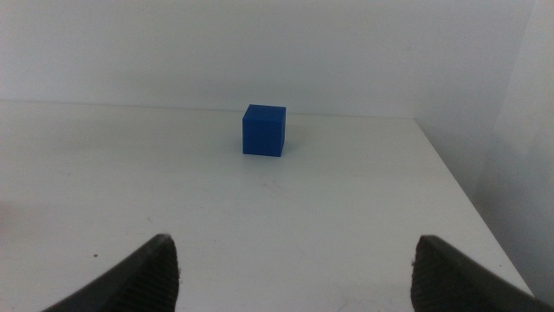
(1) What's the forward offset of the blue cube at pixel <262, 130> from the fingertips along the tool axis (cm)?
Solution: 36.9
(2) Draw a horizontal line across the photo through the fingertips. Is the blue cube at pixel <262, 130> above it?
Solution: yes
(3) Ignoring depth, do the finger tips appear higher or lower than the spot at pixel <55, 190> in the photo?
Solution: lower
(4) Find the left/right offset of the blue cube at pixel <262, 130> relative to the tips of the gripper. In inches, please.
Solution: left: 1.0
